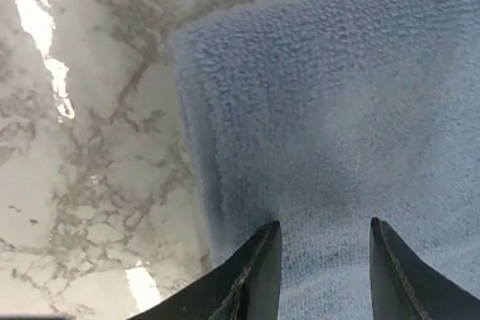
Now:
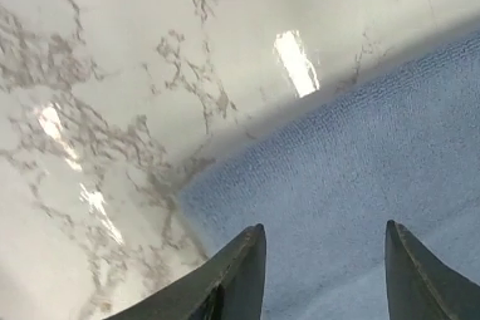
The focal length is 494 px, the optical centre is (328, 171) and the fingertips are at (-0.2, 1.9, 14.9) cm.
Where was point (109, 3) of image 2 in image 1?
out of view
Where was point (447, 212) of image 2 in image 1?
out of view
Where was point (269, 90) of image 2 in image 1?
out of view
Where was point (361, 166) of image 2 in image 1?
[475, 101]
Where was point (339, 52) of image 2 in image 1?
out of view
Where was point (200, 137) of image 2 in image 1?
out of view
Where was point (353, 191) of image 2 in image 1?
[445, 135]
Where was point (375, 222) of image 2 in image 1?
[446, 191]
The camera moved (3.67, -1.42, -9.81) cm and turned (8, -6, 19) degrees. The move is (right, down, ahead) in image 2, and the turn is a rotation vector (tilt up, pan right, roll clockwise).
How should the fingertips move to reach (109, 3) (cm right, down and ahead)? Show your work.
In image 1: out of view, so can't triangulate
Estimated depth ≈ 19.0 cm
Right of the camera = (x - centre x) * depth / focal length = (109 - 328) * 19.0 / 494 = -8.4 cm
Down from the camera = (y - centre y) * depth / focal length = (3 - 171) * 19.0 / 494 = -6.5 cm
Offset = (right, down, depth) - fingertips = (-8.4, -6.5, 19.0) - (-0.2, 1.9, 14.9) = (-8.2, -8.4, 4.1) cm
If I closed now, would that point be between the fingertips? no
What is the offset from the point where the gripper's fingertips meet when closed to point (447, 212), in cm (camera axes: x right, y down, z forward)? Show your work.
In image 1: out of view, so can't triangulate
Estimated depth ≈ 27.8 cm
Right of the camera = (x - centre x) * depth / focal length = (447 - 328) * 27.8 / 494 = 6.7 cm
Down from the camera = (y - centre y) * depth / focal length = (212 - 171) * 27.8 / 494 = 2.3 cm
Offset = (right, down, depth) - fingertips = (6.7, 2.3, 27.8) - (-0.2, 1.9, 14.9) = (6.9, 0.4, 12.9) cm
If I closed now, would that point be between the fingertips? no
